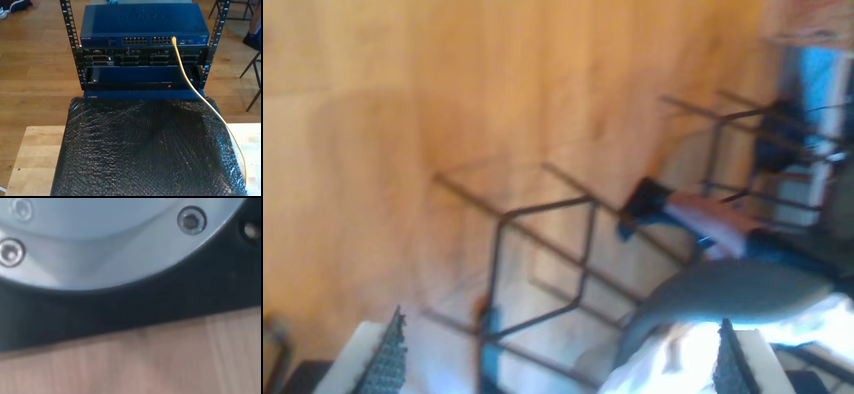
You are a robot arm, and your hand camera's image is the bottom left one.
What's the depth to the black arm base plate at <101, 306>? [metres] Number only.

0.163

What's the distance from my viewpoint to the point at <105, 244>? [metres] Number only.

0.143

Find the distance between the point at <140, 326> and the camera. [metres] Number only.

0.174

The point at <133, 334> closer than 0.1 m to the lens?

no

How far is the point at <140, 297> from me, looking through this camera? [metres] Number only.

0.164

Distance of the point at <178, 334> from the lens? [metres] Number only.

0.181

distance from camera to the point at <39, 359>? [metres] Number only.

0.178

Depth reading at the point at <208, 253>? [metres] Number only.

0.169

